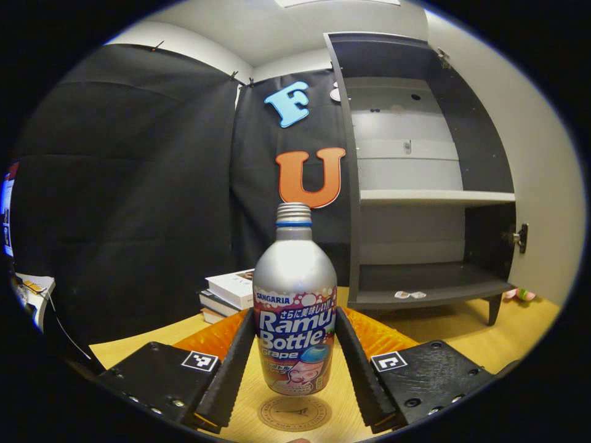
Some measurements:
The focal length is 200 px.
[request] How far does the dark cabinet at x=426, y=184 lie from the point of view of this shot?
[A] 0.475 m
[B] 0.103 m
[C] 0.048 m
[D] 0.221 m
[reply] A
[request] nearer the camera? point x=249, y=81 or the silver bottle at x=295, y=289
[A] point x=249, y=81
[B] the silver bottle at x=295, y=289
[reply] B
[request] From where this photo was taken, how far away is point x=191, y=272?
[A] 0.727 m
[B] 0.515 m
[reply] A
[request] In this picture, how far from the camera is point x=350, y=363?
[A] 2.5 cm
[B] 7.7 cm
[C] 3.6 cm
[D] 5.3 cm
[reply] B
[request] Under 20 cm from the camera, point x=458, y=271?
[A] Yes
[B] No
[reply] B
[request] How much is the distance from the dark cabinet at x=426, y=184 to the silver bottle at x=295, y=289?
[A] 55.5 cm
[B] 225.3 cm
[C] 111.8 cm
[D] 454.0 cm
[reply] A
